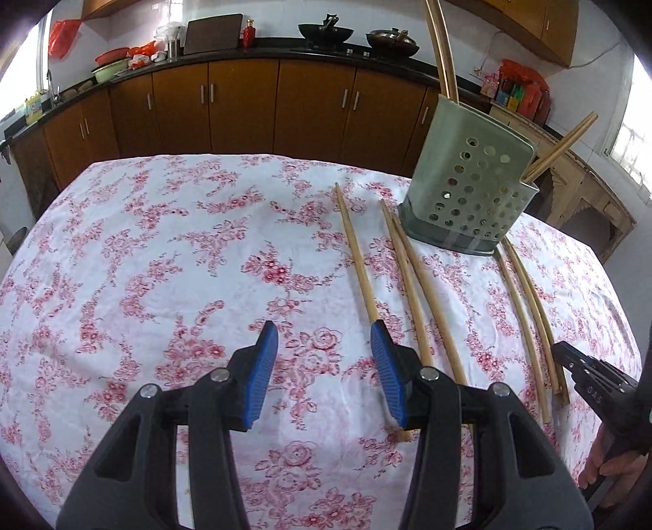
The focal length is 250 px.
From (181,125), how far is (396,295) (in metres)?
1.508

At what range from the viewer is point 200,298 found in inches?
6.57

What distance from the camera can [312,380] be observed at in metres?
0.144

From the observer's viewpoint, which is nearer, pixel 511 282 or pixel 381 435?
pixel 381 435

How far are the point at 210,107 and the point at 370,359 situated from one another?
55.99 inches

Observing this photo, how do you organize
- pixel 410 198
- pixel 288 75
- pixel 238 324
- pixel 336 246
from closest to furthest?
pixel 238 324 → pixel 336 246 → pixel 410 198 → pixel 288 75

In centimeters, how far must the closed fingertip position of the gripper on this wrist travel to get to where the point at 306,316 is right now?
4.5

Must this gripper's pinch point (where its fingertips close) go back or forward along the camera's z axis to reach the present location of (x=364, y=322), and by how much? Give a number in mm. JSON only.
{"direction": "forward", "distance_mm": 46}

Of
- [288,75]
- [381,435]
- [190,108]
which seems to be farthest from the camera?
[190,108]

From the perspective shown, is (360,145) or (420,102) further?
(360,145)

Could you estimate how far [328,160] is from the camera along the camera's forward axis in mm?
1338

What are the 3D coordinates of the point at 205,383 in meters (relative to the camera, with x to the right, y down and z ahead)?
(-0.040, 0.040, 0.071)

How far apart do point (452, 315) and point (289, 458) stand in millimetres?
165

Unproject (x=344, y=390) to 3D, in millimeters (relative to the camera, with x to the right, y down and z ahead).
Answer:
(12, 78, 143)

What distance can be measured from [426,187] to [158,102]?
60.40 inches

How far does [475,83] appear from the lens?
4.082 ft

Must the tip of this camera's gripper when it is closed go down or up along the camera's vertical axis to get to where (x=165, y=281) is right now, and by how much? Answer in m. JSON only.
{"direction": "up", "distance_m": 0.023}

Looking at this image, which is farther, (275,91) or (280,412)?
(275,91)

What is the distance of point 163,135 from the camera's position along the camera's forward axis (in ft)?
3.696

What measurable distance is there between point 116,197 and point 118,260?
0.121 meters

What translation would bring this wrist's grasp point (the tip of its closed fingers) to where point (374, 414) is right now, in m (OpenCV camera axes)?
(0.030, 0.057, 0.003)

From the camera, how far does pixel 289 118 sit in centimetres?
113.2

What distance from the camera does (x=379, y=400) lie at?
0.140 m

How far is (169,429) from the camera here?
59 millimetres

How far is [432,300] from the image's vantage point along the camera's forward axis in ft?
0.637

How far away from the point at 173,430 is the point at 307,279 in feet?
0.479

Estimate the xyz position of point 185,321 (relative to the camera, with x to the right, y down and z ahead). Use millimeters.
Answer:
(-98, 39, 153)
